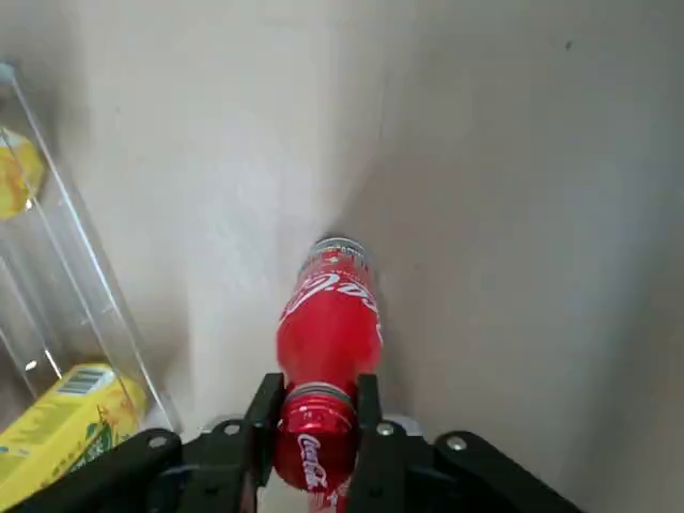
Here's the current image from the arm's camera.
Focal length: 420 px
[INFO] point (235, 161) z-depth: 28.9 cm
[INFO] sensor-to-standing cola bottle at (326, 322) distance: 18.2 cm
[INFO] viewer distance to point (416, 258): 30.3 cm
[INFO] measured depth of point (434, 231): 29.6 cm
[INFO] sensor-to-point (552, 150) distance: 27.6 cm
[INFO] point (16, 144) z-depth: 27.6 cm
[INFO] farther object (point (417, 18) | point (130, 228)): point (130, 228)
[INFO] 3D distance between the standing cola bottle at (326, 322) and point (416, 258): 13.8 cm
